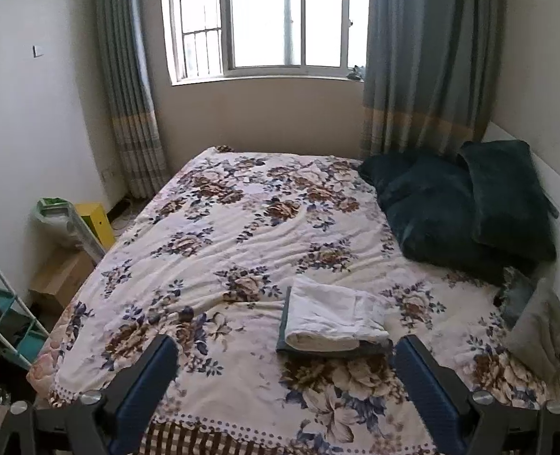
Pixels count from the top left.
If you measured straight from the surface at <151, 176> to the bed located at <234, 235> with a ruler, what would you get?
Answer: About 1.50 m
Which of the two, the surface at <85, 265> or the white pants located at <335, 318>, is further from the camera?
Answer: The surface at <85, 265>
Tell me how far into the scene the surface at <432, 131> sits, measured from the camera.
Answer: About 1.69 m
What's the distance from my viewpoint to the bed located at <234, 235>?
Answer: About 1.20 m
